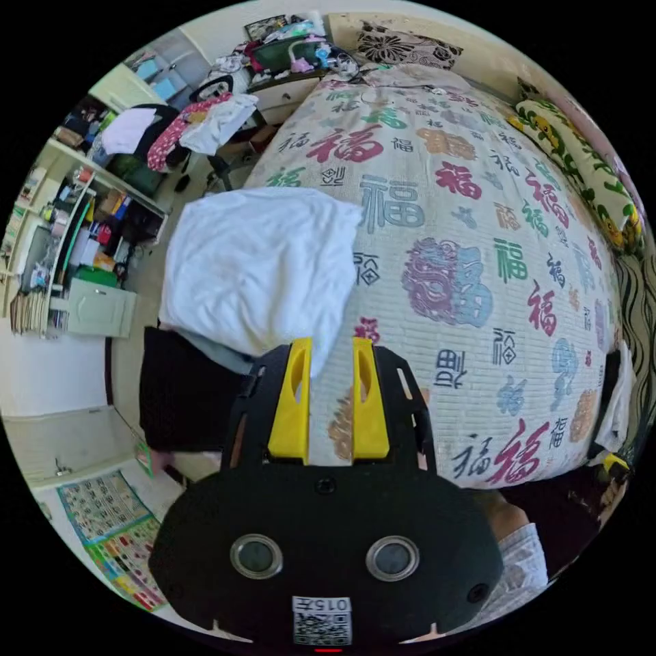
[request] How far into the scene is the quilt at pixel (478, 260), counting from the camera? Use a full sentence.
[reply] Measured from the camera, the quilt at pixel (478, 260) is 29.2 cm away.
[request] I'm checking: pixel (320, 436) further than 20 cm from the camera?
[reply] yes
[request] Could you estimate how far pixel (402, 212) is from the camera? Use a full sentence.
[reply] Pixel (402, 212) has a depth from the camera of 32.6 cm.
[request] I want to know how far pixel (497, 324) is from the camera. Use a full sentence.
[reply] In camera coordinates, pixel (497, 324) has a depth of 28.1 cm.
